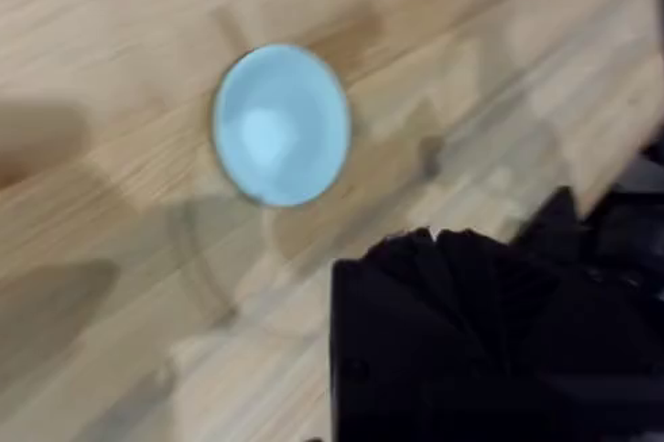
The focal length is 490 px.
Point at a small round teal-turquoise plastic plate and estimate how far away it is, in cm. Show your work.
Position in the image: (280, 104)
Opposite edges: (281, 45), (281, 206)
Size in pixels = 206 − 45 = 161 px
Real size ≈ 11.6 cm
Depth = focal length × real size ÷ size in pixels = 490 × 11.6 ÷ 161 = 35.3 cm
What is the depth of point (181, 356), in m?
0.321
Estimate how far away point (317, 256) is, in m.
0.388
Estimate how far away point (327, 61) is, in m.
0.389
